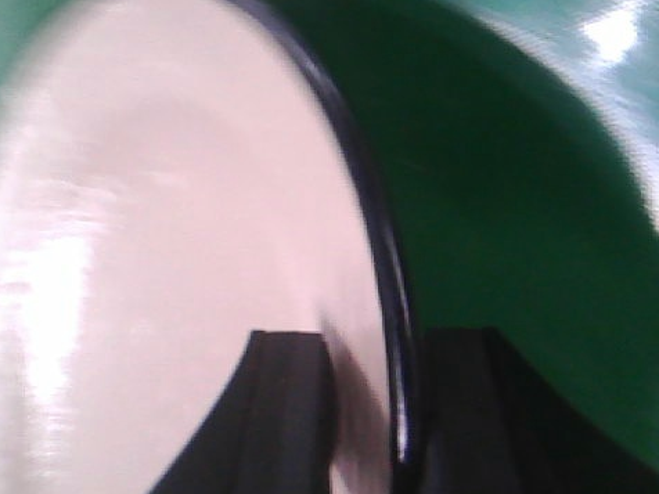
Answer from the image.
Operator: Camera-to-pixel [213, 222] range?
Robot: Around 0.160 m.
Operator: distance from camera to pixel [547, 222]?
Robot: Around 0.145 m.
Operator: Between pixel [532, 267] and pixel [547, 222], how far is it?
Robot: Around 0.011 m.
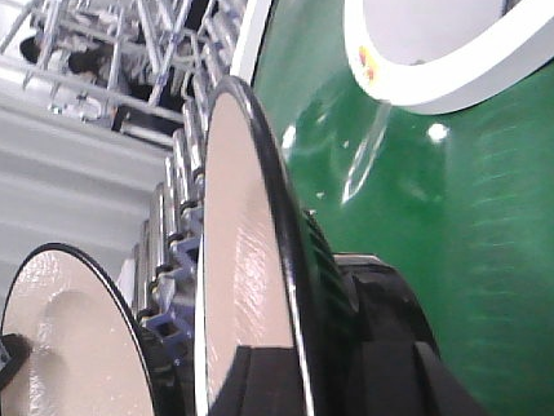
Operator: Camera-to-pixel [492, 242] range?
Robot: Around 0.498 m.
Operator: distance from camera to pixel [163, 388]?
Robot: Around 0.319 m.
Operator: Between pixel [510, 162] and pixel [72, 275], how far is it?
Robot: Around 0.338 m.
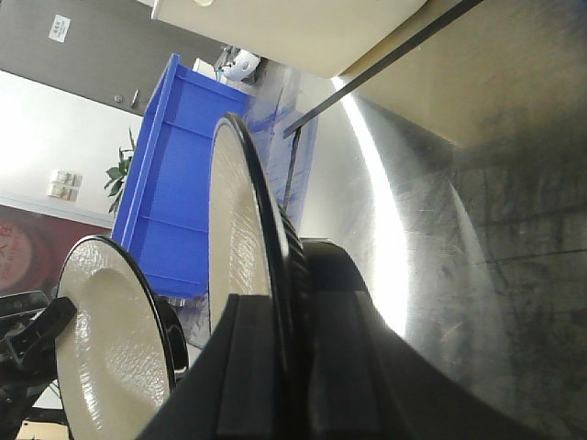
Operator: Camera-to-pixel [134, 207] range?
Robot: Around 0.802 m.
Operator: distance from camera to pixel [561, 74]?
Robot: Around 0.286 m.
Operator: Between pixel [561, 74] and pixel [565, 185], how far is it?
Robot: Around 0.074 m.
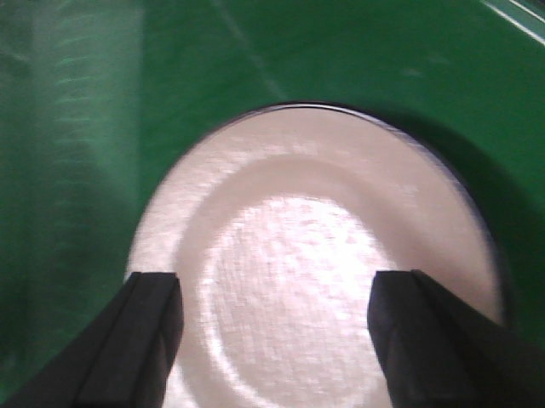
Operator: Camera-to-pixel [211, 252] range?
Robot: Around 0.258 m.
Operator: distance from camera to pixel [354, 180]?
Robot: Around 0.209 m.
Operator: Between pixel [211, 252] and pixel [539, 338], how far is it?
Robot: Around 0.172 m.
